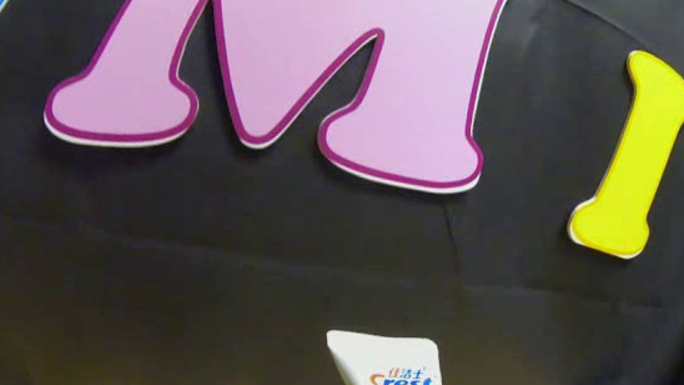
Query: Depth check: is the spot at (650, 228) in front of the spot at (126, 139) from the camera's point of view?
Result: no
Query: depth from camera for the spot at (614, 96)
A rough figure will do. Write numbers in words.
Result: thirty-nine centimetres
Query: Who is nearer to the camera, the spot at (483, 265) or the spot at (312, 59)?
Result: the spot at (312, 59)
